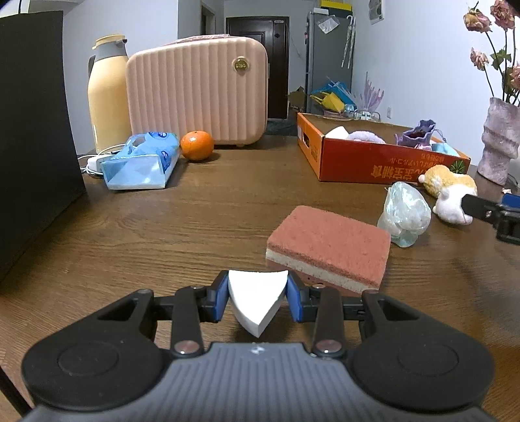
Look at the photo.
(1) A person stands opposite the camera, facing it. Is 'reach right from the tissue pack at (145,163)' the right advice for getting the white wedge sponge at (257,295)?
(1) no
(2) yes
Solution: (1) no
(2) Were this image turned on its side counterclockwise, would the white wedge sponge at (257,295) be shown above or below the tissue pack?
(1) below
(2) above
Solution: (2) above
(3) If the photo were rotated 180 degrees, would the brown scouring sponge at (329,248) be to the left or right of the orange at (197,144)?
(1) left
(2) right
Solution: (1) left
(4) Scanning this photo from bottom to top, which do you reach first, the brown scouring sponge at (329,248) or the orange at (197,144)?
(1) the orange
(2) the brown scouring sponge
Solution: (2) the brown scouring sponge
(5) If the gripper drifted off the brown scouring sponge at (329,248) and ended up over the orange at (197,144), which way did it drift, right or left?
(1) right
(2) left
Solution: (2) left
